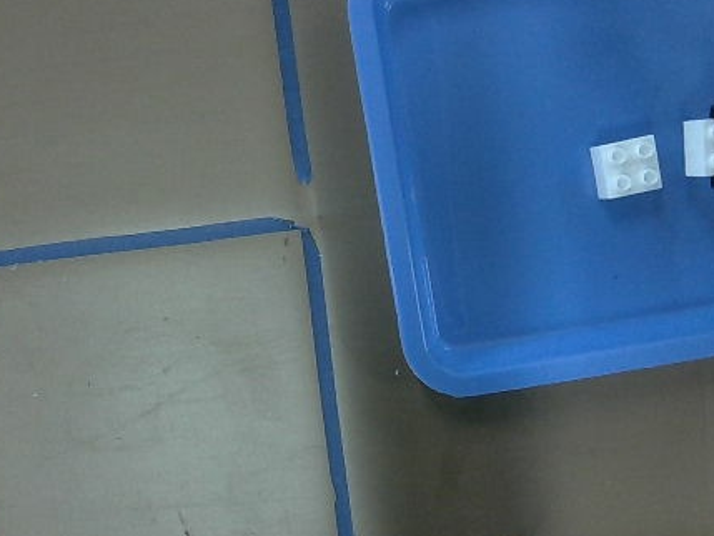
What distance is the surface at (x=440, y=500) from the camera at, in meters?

0.496

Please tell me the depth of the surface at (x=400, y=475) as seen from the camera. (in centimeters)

49.4

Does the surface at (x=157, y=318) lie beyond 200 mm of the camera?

yes

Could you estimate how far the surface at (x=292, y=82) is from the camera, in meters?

0.470

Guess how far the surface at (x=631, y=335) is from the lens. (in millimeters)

474

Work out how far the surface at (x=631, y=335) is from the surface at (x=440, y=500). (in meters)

0.159

